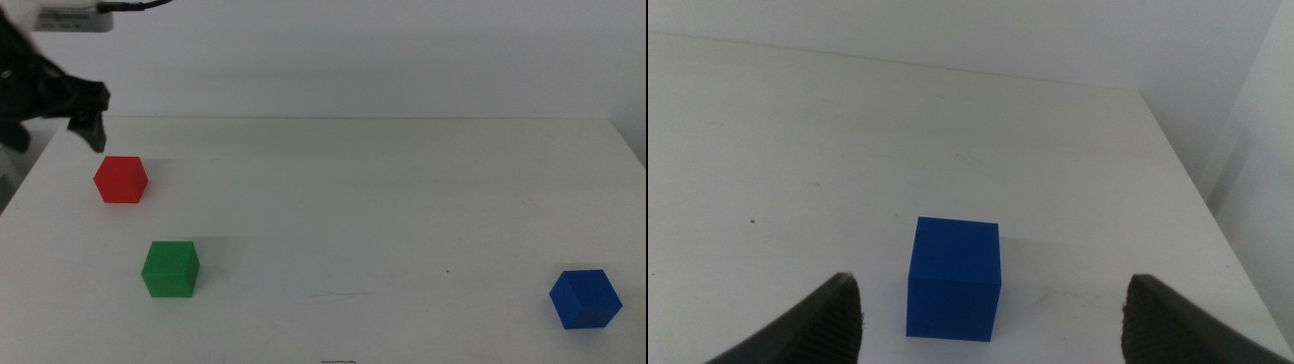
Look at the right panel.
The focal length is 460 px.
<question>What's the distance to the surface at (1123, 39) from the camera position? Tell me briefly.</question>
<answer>The surface at (1123, 39) sits 59.3 centimetres from the camera.</answer>
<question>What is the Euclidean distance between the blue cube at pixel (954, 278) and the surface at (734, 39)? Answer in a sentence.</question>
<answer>The distance of the blue cube at pixel (954, 278) from the surface at (734, 39) is about 54.2 centimetres.</answer>
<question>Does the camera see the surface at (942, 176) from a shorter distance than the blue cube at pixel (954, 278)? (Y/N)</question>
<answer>N</answer>
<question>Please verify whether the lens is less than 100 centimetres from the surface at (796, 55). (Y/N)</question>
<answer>Y</answer>
